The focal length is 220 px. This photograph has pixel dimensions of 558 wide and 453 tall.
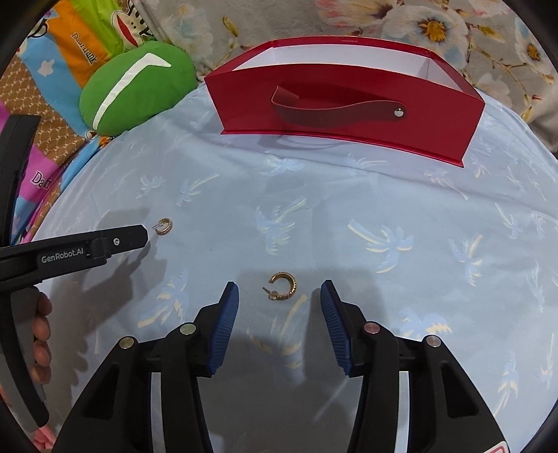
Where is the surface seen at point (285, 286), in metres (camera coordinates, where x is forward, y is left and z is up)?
(0.134, -0.003, -0.033)

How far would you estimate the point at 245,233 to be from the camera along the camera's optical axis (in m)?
0.16

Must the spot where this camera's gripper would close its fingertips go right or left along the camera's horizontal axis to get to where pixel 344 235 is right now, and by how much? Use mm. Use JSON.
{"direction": "right", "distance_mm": 44}

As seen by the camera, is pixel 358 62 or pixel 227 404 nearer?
pixel 227 404

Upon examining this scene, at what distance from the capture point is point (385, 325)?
0.11 m

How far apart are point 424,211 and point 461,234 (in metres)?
0.04

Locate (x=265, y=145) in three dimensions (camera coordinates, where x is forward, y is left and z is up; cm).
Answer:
(23.6, 1.7, 10.3)

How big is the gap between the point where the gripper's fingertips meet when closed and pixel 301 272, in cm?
2.0

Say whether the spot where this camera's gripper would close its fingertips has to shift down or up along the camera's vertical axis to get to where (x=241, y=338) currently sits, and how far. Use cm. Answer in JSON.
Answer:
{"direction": "down", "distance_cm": 2.6}

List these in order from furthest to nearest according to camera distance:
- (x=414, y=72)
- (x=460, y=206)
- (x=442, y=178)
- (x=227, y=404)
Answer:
(x=414, y=72) → (x=442, y=178) → (x=460, y=206) → (x=227, y=404)

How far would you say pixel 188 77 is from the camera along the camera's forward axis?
1.499 feet

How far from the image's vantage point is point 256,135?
256 mm

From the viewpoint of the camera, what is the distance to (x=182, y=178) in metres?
0.22

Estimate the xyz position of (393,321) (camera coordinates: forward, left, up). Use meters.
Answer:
(0.110, -0.068, -0.052)

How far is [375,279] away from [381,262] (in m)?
0.01

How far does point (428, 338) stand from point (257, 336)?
9.2 cm

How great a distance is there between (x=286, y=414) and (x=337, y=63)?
0.51 meters

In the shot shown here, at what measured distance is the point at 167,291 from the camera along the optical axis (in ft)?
0.47

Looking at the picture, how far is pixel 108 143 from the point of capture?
1.351 feet

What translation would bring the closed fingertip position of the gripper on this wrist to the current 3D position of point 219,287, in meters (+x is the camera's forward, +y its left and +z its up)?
(0.010, 0.042, 0.001)

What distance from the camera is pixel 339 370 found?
9.9 cm

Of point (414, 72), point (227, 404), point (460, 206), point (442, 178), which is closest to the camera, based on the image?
point (227, 404)

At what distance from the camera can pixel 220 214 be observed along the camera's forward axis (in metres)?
0.18

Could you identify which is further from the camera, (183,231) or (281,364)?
(183,231)

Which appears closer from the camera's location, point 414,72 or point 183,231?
point 183,231

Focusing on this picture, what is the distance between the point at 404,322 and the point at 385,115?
0.632 feet

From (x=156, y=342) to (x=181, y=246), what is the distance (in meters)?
0.10
